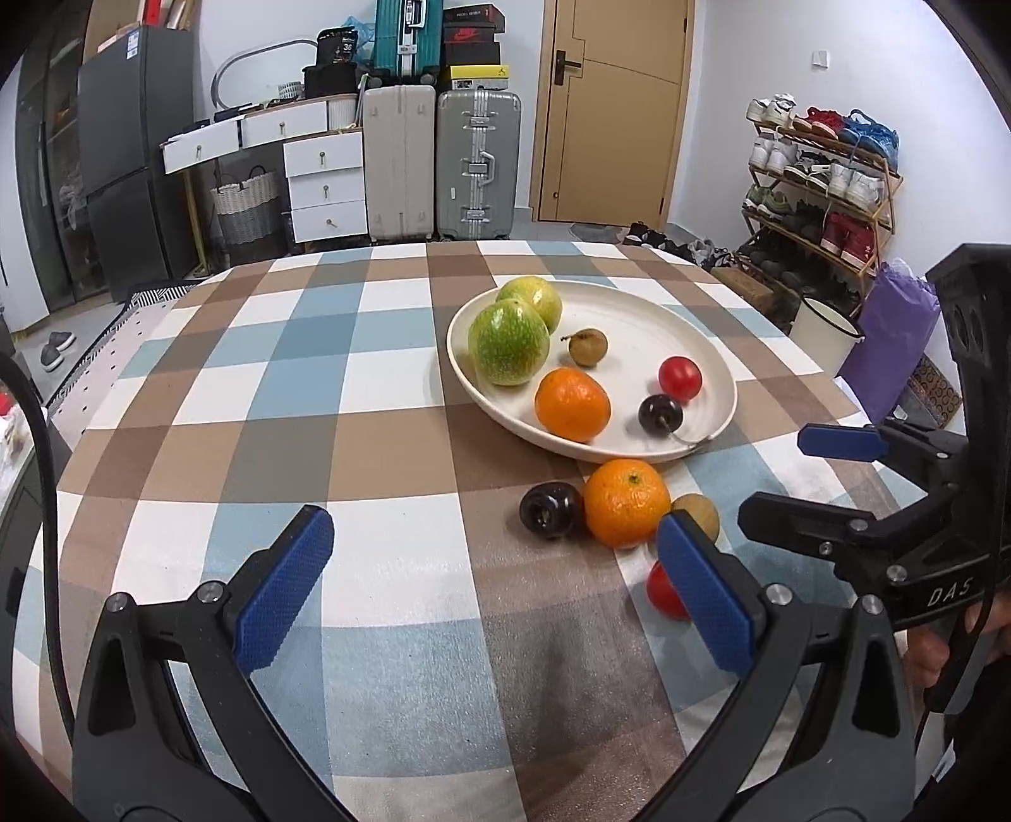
open gripper how much for the small brown round fruit at 587,346, in centimetres? No need to be exact.
Answer:
Maybe 3 cm.
Could you estimate how far the plate at 644,332 is from the camera, in centimetres? No need to be exact.
Answer:
31 cm.
Taking depth into account, what's the distance between the plate at 644,332 and the orange at 570,403, in centimetres? No need to be exact.
Answer:
About 16 cm.
